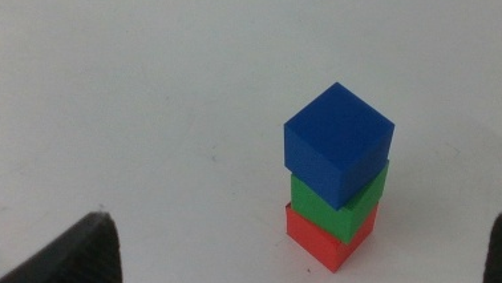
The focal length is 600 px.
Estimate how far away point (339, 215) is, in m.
0.404
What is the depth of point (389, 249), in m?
0.478
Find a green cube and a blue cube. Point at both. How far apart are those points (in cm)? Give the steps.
Green cube: pixel (339, 221), depth ~ 40.8 cm
Blue cube: pixel (339, 133), depth ~ 37.1 cm
Gap across the image ~ 6.2 cm
Depth gap = 40.8 - 37.1 = 3.7 cm
Straight-line distance = sqrt(gap across the image**2 + depth gap**2) = sqrt(6.2**2 + 3.7**2) = 7.2 cm
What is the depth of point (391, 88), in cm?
57.1
